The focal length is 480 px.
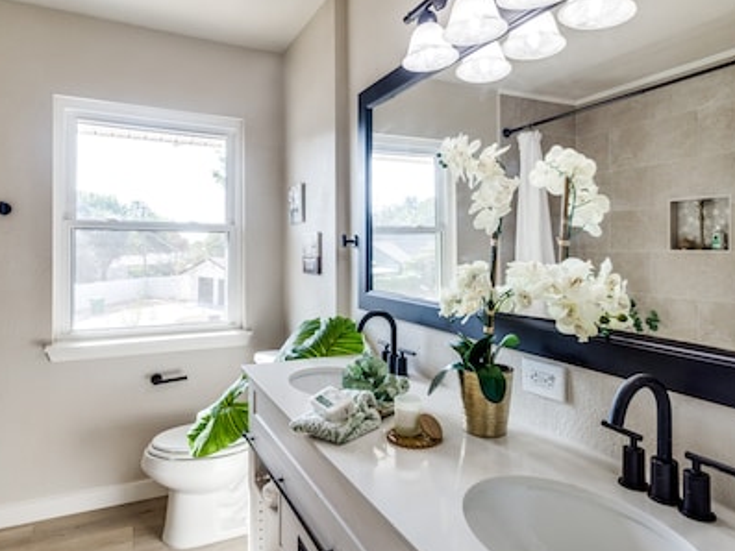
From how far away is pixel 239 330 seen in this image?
281 cm

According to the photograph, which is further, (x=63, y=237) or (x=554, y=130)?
(x=63, y=237)

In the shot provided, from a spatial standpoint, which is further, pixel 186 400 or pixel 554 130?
pixel 186 400

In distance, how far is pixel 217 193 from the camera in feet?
9.09

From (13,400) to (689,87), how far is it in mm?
2875

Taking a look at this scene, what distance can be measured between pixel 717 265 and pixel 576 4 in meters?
0.64

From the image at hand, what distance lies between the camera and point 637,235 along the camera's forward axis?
3.12ft

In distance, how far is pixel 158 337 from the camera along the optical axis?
262cm

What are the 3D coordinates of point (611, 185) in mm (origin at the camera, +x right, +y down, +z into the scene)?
(517, -193, 993)

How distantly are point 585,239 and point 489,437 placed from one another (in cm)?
49

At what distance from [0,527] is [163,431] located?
77cm

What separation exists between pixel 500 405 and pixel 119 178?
2305 millimetres

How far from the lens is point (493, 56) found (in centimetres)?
130

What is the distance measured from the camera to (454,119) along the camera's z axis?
4.83 ft

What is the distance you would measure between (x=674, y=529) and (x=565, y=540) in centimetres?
20

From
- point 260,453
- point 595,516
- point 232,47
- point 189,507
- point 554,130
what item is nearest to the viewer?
point 595,516

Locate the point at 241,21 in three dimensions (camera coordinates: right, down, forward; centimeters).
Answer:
(-65, -133, 242)

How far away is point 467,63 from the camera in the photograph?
1389 millimetres

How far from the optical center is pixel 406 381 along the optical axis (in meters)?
1.39

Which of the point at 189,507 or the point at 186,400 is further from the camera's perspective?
the point at 186,400

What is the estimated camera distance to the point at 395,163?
1.82m

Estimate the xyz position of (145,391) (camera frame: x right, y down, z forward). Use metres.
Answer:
(-1.16, 0.59, 2.60)

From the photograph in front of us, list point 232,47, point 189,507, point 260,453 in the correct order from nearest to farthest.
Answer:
point 260,453 < point 189,507 < point 232,47
